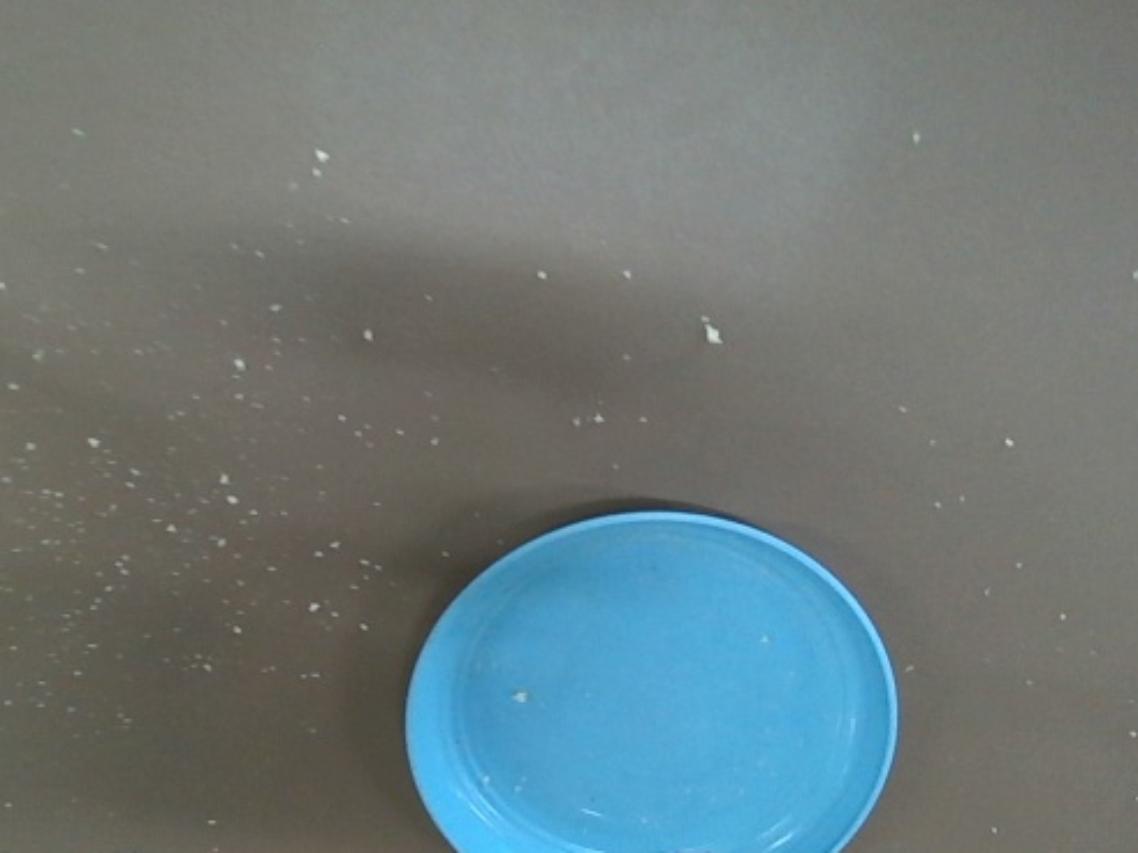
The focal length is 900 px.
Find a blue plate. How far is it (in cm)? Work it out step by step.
Location: (652, 687)
Opposite edges: (409, 719), (895, 719)
Apparent size = 895 − 409 = 486 px
Actual size ≈ 19.4 cm
Depth = focal length × actual size / apparent size = 900 × 19.4 / 486 = 35.9 cm
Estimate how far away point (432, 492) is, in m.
0.360
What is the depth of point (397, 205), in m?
0.322
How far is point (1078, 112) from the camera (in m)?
0.299
